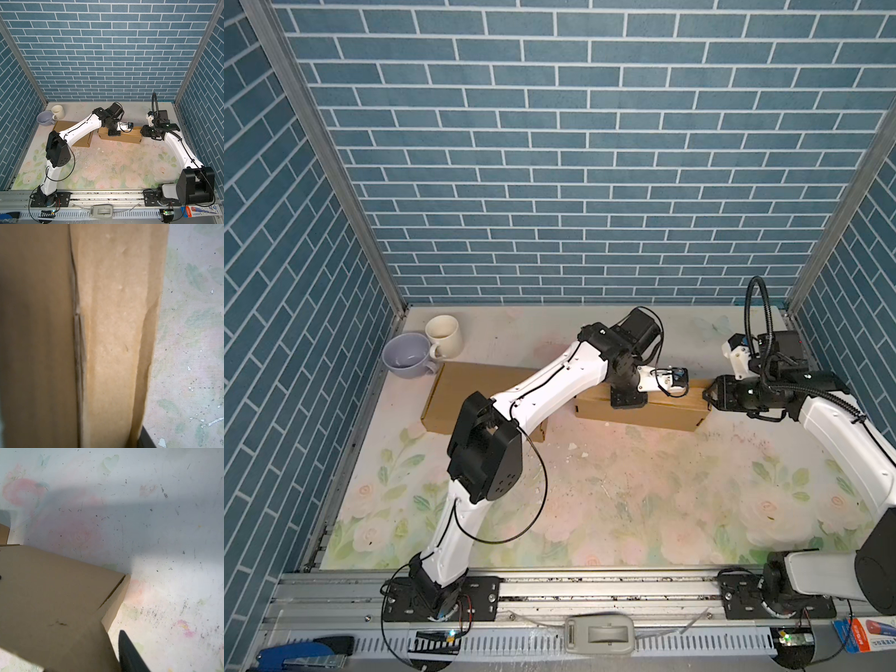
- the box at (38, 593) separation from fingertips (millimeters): 76
